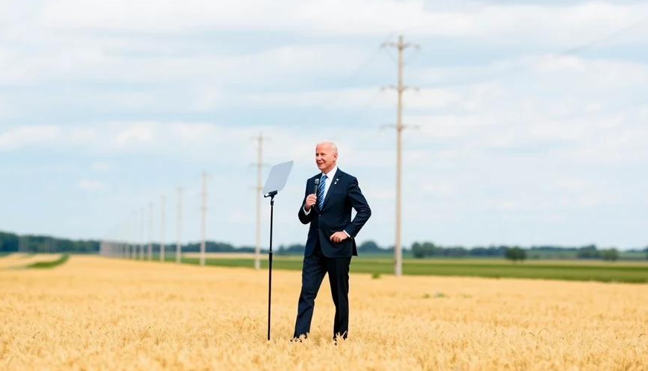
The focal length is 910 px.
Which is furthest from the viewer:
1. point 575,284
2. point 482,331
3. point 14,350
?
point 575,284

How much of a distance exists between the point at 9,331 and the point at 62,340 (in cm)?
164

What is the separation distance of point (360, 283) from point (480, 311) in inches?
802

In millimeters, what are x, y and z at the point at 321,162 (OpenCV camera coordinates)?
(-39, -303, 11797)

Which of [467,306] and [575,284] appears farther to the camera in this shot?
[575,284]

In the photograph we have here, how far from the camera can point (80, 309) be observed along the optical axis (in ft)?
63.0

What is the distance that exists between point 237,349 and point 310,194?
2.59 metres

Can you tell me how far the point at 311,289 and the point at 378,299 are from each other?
14.2 metres

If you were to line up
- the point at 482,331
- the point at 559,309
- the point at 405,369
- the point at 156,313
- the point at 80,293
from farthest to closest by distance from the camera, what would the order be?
1. the point at 80,293
2. the point at 559,309
3. the point at 156,313
4. the point at 482,331
5. the point at 405,369

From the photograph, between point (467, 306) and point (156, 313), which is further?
point (467, 306)

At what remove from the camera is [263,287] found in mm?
36195

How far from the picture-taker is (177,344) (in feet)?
36.1

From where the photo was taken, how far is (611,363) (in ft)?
31.9

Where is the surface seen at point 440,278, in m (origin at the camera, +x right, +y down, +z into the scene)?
(6.74, 5.38, 52.98)

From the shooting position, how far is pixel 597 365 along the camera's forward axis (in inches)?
379

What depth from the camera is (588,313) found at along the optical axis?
70.0ft

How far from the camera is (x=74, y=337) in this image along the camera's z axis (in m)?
12.7

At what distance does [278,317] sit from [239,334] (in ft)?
12.7

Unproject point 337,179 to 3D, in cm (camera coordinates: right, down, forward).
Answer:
(17, -8, 1191)

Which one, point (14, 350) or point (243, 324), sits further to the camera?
point (243, 324)

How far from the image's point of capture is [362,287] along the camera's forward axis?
36.4 m

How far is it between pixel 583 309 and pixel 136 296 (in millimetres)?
12688

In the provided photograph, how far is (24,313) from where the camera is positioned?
58.3 feet
